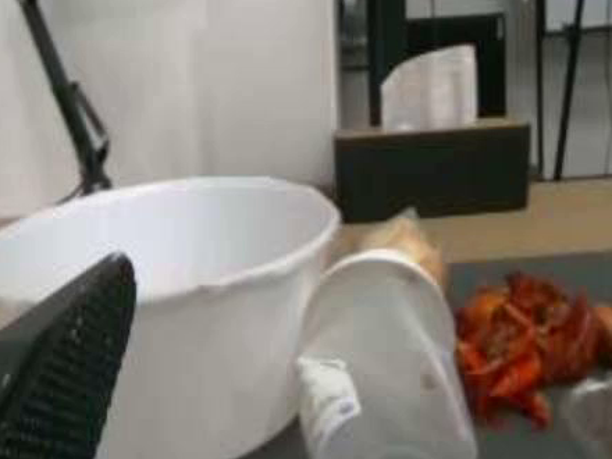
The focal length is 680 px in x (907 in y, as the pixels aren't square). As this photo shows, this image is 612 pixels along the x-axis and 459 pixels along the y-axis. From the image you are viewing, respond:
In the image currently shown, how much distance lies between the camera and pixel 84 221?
1.653 ft

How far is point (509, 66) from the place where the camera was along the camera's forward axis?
2679 millimetres

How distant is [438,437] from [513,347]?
0.525ft

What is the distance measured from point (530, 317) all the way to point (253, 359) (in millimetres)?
201

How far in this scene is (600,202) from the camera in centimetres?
76.4

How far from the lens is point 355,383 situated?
0.311 metres

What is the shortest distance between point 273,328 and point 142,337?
0.232ft

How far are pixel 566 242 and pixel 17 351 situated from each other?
2.101 feet

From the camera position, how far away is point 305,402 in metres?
0.316

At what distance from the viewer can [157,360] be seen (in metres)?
0.343

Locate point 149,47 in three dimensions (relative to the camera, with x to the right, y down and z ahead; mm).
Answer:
(-194, -170, 851)

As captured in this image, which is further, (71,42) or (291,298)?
(71,42)

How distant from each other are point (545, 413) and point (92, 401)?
32.2 cm

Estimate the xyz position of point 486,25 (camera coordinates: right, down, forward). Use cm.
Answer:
(72.5, -61.3, 264.4)

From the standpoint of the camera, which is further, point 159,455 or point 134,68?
point 134,68

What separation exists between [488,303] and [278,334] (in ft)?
0.577

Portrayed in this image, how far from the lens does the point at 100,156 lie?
2.414 feet

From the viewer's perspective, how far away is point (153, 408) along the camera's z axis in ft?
1.152

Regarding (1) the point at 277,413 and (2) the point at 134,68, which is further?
(2) the point at 134,68

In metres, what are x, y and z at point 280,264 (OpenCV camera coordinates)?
(-0.013, 0.014, 0.359)

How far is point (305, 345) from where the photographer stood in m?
0.369
